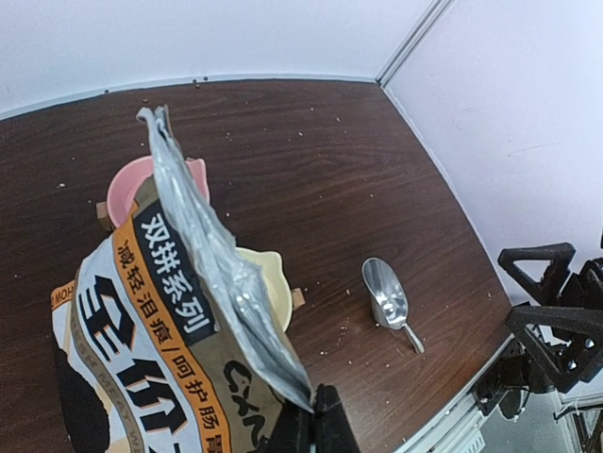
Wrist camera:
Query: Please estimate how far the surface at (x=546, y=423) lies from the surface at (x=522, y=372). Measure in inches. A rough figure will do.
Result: 10 inches
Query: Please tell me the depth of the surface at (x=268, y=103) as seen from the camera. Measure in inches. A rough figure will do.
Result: 23 inches
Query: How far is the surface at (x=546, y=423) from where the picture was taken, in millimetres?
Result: 479 millimetres
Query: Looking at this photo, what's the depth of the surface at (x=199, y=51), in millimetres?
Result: 512 millimetres
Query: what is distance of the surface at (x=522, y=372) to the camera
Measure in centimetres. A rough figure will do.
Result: 43 centimetres
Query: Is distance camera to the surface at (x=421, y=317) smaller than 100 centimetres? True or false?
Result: True
